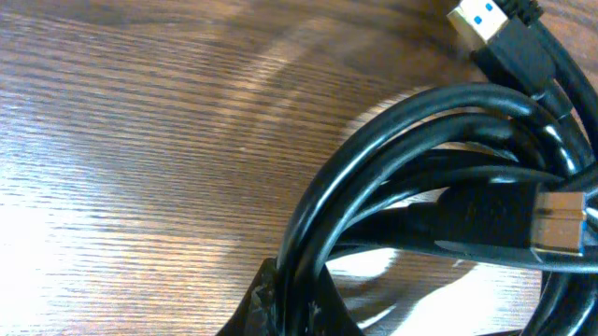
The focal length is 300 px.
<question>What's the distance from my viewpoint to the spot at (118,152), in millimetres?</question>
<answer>About 93 millimetres</answer>
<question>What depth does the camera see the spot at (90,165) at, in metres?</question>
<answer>About 0.092 metres</answer>
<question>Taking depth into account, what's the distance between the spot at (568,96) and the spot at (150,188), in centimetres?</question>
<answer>About 12.8 centimetres</answer>
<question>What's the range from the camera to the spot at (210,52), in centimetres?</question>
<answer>About 8.8 centimetres</answer>
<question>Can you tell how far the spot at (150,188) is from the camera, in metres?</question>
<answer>About 0.098 metres</answer>
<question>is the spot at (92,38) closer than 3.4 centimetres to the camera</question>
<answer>No</answer>
